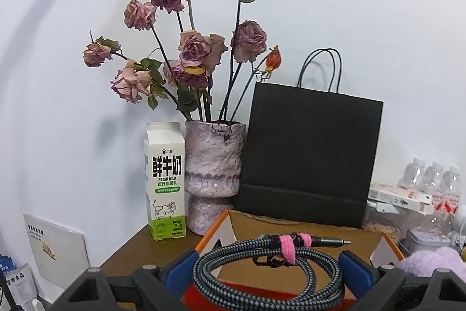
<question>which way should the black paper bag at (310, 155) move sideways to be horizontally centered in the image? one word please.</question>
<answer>left</answer>
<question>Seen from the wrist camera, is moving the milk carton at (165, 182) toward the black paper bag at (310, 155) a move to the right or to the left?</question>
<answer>right</answer>
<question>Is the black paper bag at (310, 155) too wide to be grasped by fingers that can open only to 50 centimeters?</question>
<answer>no</answer>
